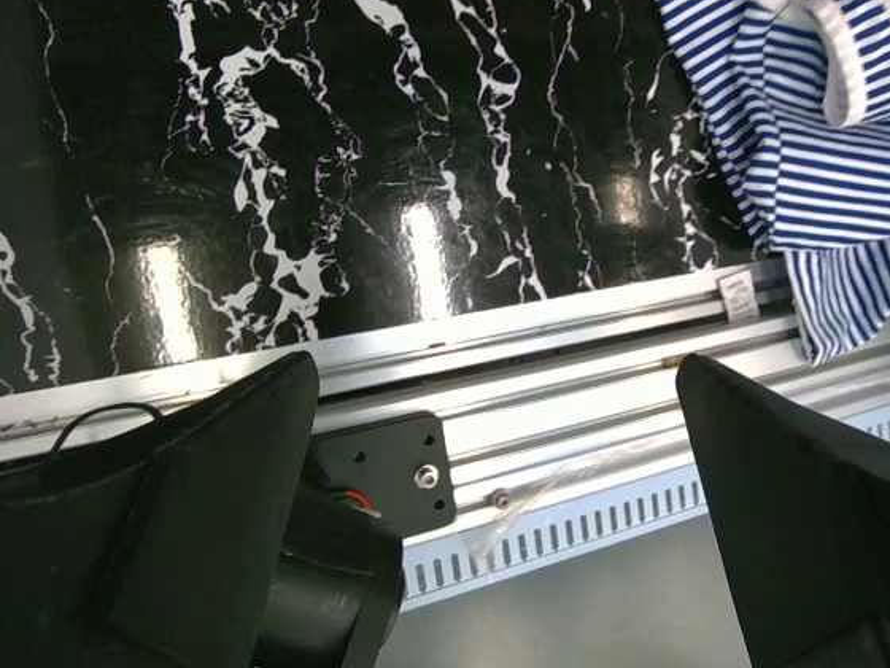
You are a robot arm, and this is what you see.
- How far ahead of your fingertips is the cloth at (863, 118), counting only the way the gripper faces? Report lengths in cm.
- 25.9 centimetres
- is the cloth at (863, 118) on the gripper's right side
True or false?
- True
